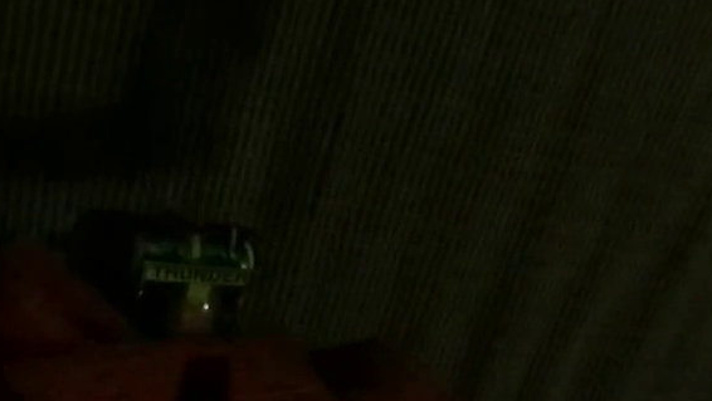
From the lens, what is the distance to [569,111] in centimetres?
46.4

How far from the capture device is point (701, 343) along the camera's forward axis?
1.824 feet

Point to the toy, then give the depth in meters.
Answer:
[195, 277], 0.394 meters

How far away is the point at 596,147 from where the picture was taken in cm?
47.7

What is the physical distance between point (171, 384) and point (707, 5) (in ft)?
1.035

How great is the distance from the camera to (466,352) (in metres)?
0.501

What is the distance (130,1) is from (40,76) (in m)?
0.048

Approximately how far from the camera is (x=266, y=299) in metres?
0.448

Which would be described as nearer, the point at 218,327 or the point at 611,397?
the point at 218,327

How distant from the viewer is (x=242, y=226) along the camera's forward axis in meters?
0.434

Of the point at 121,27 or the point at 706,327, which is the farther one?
the point at 706,327

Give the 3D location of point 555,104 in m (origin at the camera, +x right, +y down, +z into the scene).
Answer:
(0.096, -0.046, 0.460)

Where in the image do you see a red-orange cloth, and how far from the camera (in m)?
(281, 384), 0.395 m

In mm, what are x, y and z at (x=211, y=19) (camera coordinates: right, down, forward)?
(-61, -76, 394)

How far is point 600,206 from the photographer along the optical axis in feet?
1.613

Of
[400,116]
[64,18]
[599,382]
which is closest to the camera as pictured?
[64,18]

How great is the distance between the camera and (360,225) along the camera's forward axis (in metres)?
0.450

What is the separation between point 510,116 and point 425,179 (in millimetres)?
50

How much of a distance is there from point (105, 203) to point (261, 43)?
0.098 metres
